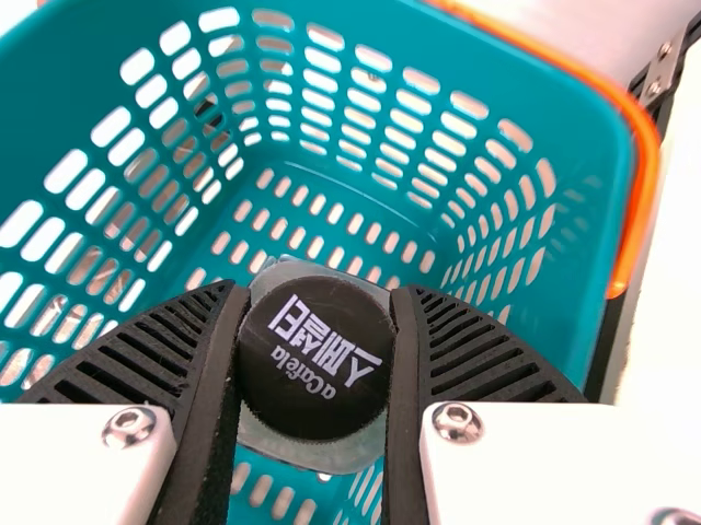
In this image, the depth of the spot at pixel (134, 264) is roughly 0.295 metres.
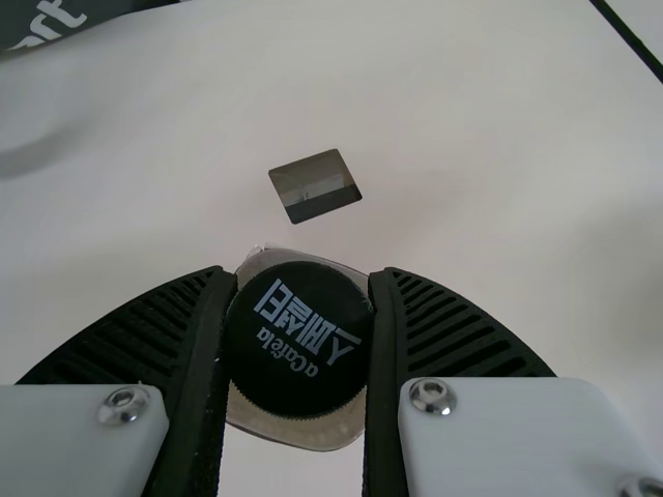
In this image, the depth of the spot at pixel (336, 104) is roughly 0.353 metres.
